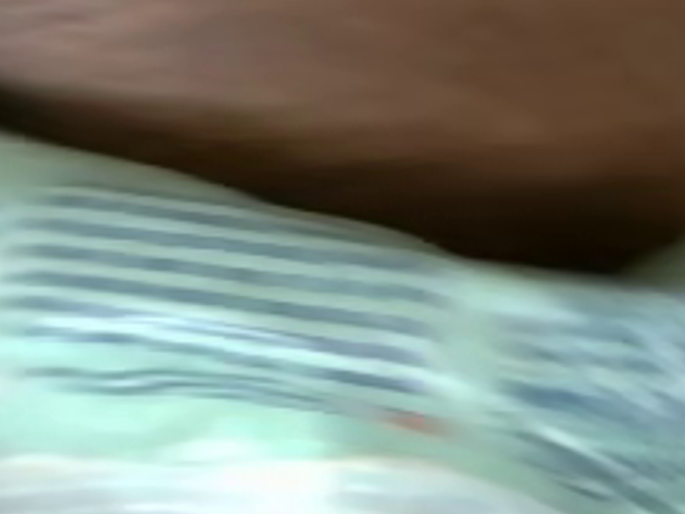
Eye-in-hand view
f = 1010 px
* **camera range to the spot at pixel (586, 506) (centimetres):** 9.9
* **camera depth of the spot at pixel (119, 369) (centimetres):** 10.3
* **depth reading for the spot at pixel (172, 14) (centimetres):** 11.5
